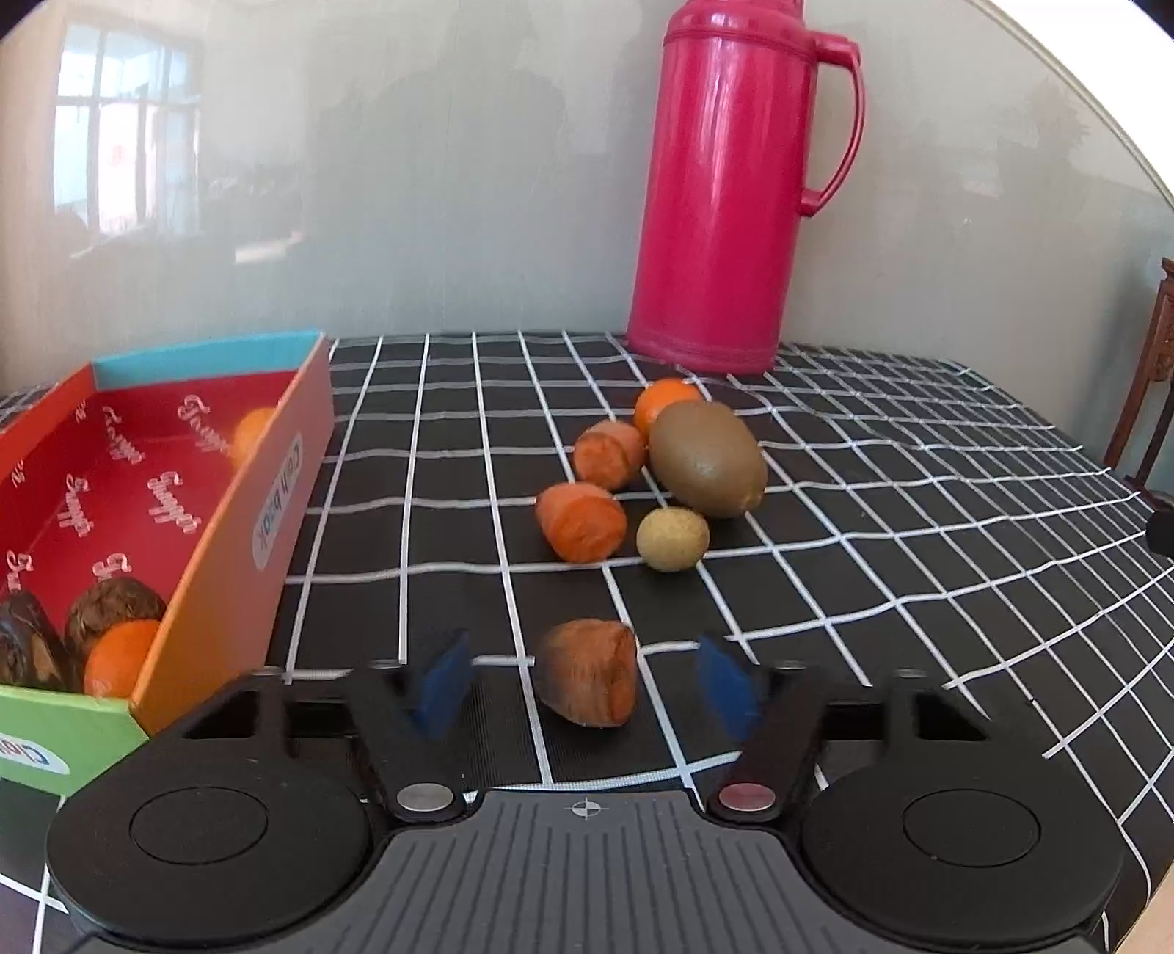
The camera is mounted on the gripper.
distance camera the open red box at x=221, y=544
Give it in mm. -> 121 mm
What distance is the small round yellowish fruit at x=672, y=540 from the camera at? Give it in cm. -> 19.9 cm
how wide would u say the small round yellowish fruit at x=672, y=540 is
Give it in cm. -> 2.8 cm
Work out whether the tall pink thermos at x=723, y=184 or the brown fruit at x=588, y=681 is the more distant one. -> the tall pink thermos
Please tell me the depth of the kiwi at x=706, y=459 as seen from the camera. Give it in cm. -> 22.6 cm
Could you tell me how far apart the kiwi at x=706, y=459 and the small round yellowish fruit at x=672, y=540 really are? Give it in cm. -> 4.6 cm
